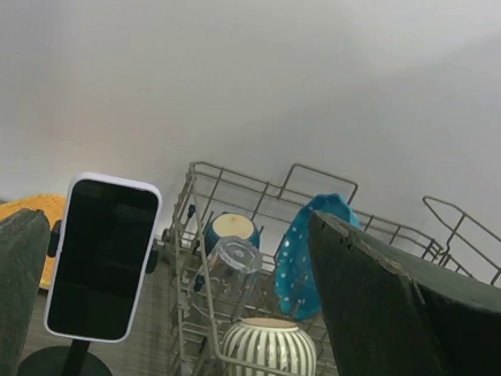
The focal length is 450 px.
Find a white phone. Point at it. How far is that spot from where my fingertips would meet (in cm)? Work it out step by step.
Where the fingertips would meet: at (177, 223), depth ≈ 14.9 cm
White phone: at (110, 216), depth ≈ 35.7 cm
Ahead = object depth − fingertip depth = 35.7 − 14.9 = 20.8 cm
Right of the fingertips ≈ -5.7 cm
Down from the fingertips ≈ 2.0 cm
Total distance = √(ahead² + right² + down²) = √(20.8² + (-5.7)² + 2.0²) = 21.7 cm
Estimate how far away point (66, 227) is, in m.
0.355
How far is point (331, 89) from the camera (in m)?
0.738
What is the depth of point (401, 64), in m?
0.727
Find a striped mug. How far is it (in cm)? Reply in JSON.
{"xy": [259, 340], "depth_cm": 44.6}
